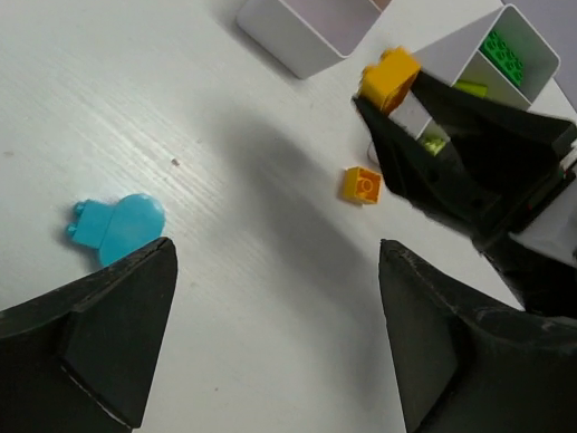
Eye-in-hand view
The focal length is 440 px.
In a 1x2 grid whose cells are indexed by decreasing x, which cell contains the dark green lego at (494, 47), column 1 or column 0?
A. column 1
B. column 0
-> B
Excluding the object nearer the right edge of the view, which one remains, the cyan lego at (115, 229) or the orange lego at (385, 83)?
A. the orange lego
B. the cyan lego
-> B
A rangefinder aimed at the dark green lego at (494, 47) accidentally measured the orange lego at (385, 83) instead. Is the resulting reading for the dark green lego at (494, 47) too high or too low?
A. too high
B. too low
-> B
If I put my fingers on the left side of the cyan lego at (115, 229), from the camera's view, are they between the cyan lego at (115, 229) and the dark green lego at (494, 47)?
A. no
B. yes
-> A
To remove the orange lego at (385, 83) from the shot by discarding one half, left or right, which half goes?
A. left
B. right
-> B
